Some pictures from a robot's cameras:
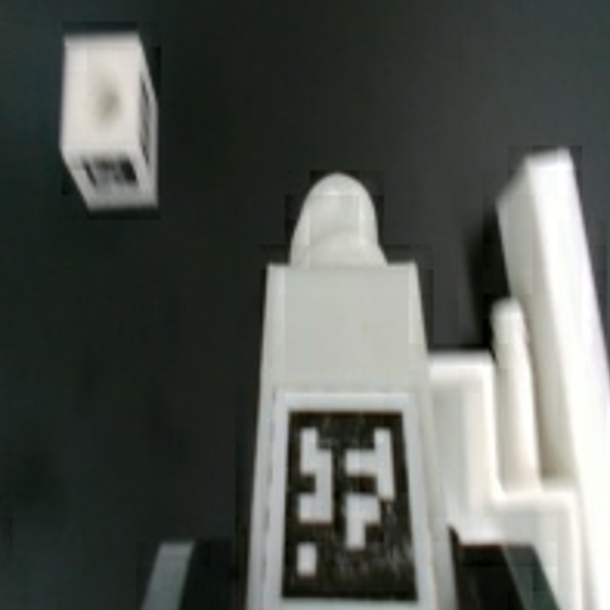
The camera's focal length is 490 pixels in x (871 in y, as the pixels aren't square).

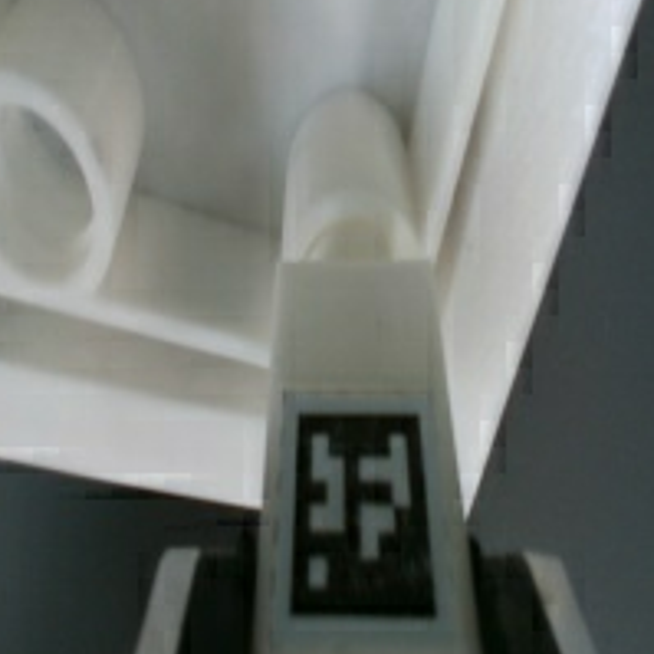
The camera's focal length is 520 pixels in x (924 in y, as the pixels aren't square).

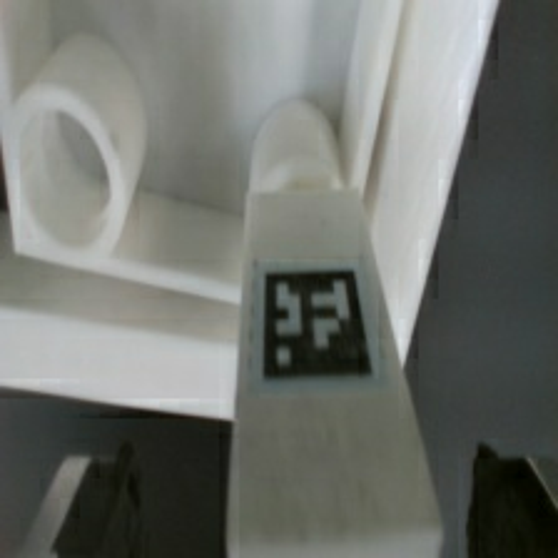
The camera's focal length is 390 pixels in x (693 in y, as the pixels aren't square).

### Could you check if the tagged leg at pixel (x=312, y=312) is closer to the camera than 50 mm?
no

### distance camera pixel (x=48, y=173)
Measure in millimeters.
roughly 131 mm

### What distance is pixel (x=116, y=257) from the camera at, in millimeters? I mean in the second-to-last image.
roughly 133 mm

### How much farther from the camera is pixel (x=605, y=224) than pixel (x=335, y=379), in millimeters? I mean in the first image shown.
roughly 156 mm

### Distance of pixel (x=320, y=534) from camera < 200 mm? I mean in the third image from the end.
yes

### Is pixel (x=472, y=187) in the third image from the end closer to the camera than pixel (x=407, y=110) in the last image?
no

